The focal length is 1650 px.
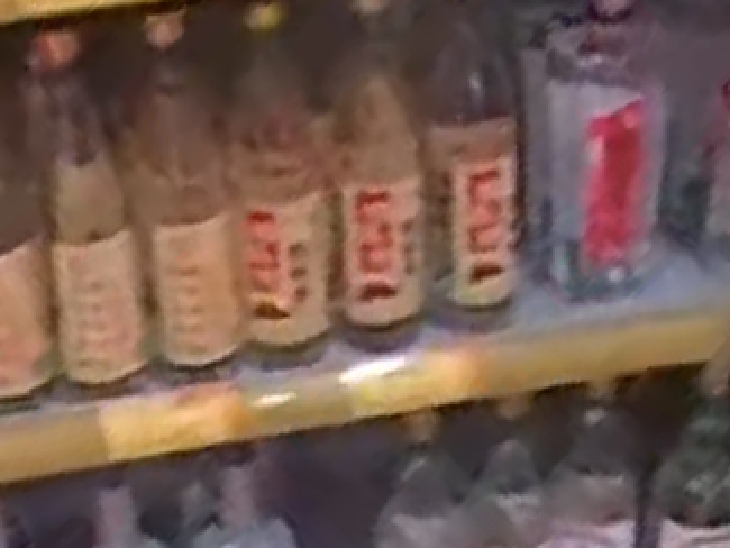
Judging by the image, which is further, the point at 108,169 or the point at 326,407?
the point at 326,407

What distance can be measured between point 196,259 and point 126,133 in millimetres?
107

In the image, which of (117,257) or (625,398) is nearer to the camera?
(117,257)

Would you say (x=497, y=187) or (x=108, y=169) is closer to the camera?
(x=108, y=169)

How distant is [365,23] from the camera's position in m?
1.093

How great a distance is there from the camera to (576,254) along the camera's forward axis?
47.85 inches

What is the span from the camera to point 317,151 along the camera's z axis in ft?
3.610

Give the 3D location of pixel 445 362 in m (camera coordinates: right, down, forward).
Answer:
(0.058, 0.064, 1.206)

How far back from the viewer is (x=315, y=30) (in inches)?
42.76

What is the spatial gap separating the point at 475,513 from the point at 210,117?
0.443 meters

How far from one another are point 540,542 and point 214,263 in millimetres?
417

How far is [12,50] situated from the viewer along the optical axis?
1.018 meters

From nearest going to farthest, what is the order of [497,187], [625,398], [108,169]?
[108,169], [497,187], [625,398]

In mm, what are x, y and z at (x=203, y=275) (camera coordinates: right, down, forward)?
(-109, 1, 1110)

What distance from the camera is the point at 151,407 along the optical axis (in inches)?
44.23

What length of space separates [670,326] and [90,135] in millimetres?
480

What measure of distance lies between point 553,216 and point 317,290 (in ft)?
0.591

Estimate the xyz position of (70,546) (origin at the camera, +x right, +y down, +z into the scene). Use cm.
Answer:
(-22.3, 20.7, 123.7)

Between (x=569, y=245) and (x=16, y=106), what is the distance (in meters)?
0.415

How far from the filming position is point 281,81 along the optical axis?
1067mm

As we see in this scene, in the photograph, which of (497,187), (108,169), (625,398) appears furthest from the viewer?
(625,398)

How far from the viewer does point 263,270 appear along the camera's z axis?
1116 millimetres

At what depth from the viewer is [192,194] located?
1.072 meters
